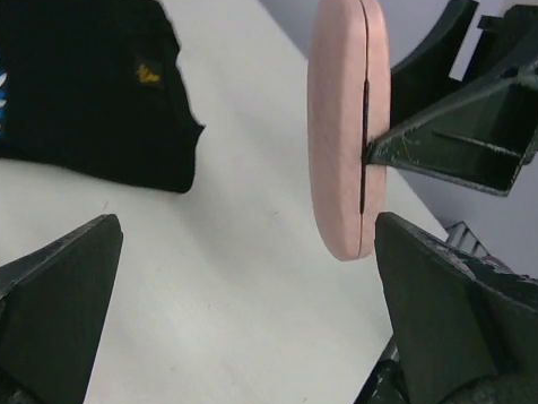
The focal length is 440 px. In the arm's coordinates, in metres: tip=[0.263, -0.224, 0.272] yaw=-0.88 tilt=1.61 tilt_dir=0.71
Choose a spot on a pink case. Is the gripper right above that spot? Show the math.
Pink case: at (349, 45)
Going straight down, the gripper lands at: (60, 399)
Offset right in the image ≈ 0.040 m
Offset up in the image ≈ 0.097 m
Image right, in the arm's axes = (cos(yaw), sin(yaw)) = (cos(-0.88), sin(-0.88)) = (0.637, -0.771)
Image up, in the arm's axes = (-sin(yaw), cos(yaw)) = (0.771, 0.637)
Move = offset right × image right + offset up × image up = 0.040 × (0.637, -0.771) + 0.097 × (0.771, 0.637) = (0.100, 0.031) m
Goal = tip + move = (0.263, -0.224) + (0.100, 0.031) = (0.363, -0.193) m
Length of the move = √(0.100² + 0.031²) = 0.105 m
Lined up (within 0.02 m)? 0.105 ≥ 0.02, so no
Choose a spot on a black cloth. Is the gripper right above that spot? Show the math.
Black cloth: at (93, 92)
Going straight down, the gripper lands at: (60, 399)
Offset right in the image ≈ -0.051 m, ignoring height (the point only appears right of the landing spot because of the viewpoint)
Offset up in the image ≈ 0.276 m
Image right, in the arm's axes = (cos(yaw), sin(yaw)) = (cos(-0.88), sin(-0.88)) = (0.637, -0.771)
Image up, in the arm's axes = (-sin(yaw), cos(yaw)) = (0.771, 0.637)
Move = offset right × image right + offset up × image up = -0.051 × (0.637, -0.771) + 0.276 × (0.771, 0.637) = (0.180, 0.215) m
Goal = tip + move = (0.263, -0.224) + (0.180, 0.215) = (0.443, -0.009) m
Length of the move = √(0.180² + 0.215²) = 0.280 m
Lined up (within 0.02 m)? 0.280 ≥ 0.02, so no
